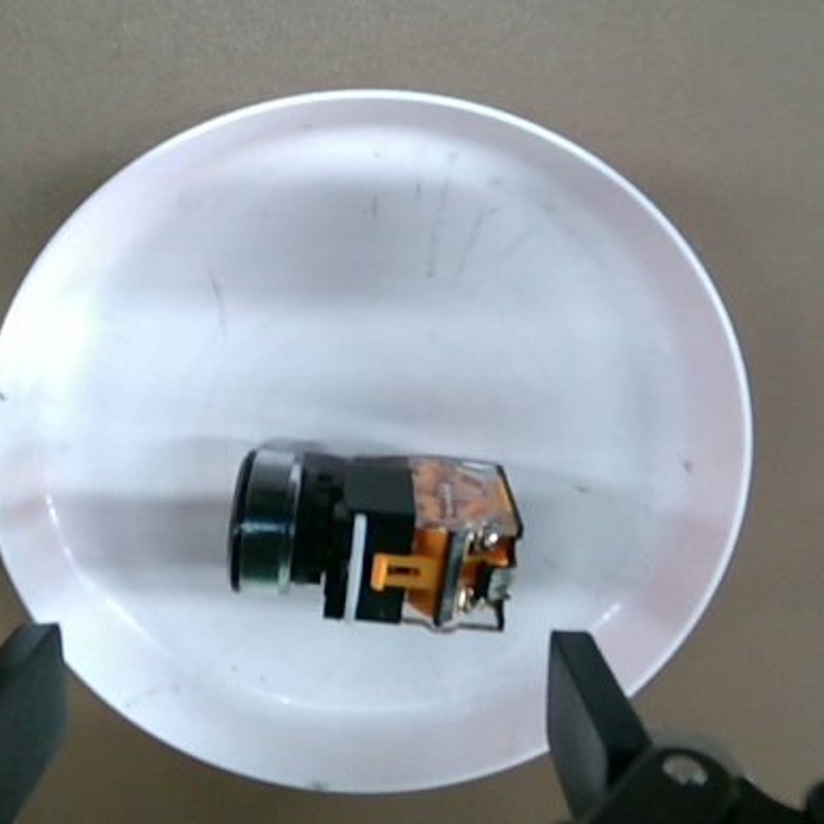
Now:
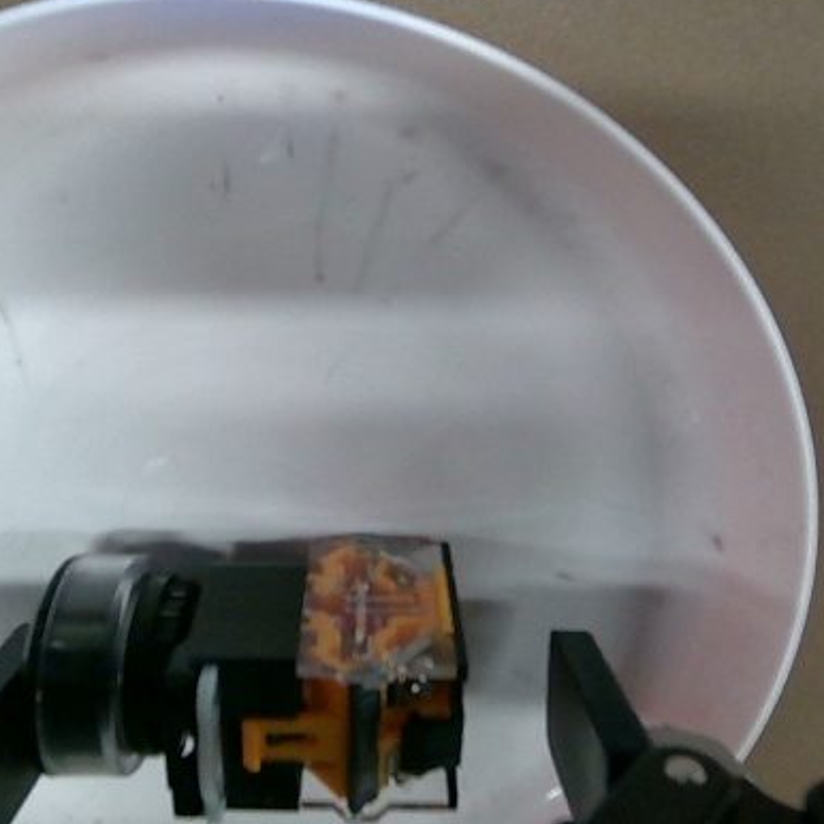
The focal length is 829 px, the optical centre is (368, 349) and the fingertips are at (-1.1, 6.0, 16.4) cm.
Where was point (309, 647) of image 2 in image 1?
[420, 511]
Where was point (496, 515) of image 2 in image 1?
[536, 444]
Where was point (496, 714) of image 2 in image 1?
[528, 588]
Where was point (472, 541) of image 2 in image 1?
[518, 465]
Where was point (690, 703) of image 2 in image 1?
[663, 580]
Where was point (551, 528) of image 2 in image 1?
[574, 454]
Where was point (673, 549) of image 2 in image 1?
[657, 471]
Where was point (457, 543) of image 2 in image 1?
[508, 466]
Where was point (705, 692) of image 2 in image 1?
[674, 572]
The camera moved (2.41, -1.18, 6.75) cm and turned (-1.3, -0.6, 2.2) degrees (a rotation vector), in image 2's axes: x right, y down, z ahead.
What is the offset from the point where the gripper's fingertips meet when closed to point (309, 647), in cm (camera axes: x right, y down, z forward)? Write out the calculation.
In image 1: (420, 511)
Lens distortion: small
Corrected for the turn = (420, 511) rotated by (1.3, 0.6, -2.2) degrees = (434, 489)
Parallax in y = 489 - 647 = -158 px
Pixels from centre = 489 - 349 = 140 px
Depth = (focal length · move down - pixels from centre · move ahead) / parallax = (829 · (-1.18) - 140 · 6.75) / (-158) = (-978.22 - 945) / (-158) = -1923.22 / (-158) = 12.2 cm
Right of the camera = (x - centre x) · depth / focal length = (309 - 368) · 12.2 / 829 = -0.9 cm
Down from the camera = (y - centre y) · depth / focal length = (647 - 349) · 12.2 / 829 = 4.4 cm
From the fingertips = (right, down, depth) - fingertips = (-0.9, 4.4, 12.2) - (-1.1, 6.0, 16.4) = (0.2, -1.6, -4.2) cm
Between the fingers? no
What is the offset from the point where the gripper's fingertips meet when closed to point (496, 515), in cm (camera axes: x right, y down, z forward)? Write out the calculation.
In image 1: (536, 444)
Lens distortion: small
Corrected for the turn = (536, 444) rotated by (1.3, 0.6, -2.2) degrees = (548, 419)
Parallax in y = 419 - 515 = -96 px
Pixels from centre = 419 - 349 = 70 px
Depth = (focal length · move down - pixels from centre · move ahead) / parallax = (829 · (-1.18) - 70 · 6.75) / (-96) = (-978.22 - 472.5) / (-96) = -1450.72 / (-96) = 15.1 cm
Right of the camera = (x - centre x) · depth / focal length = (496 - 368) · 15.1 / 829 = 2.3 cm
Down from the camera = (y - centre y) · depth / focal length = (515 - 349) · 15.1 / 829 = 3.0 cm
From the fingertips = (right, down, depth) - fingertips = (2.3, 3.0, 15.1) - (-1.1, 6.0, 16.4) = (3.4, -3.0, -1.3) cm
Between the fingers? no
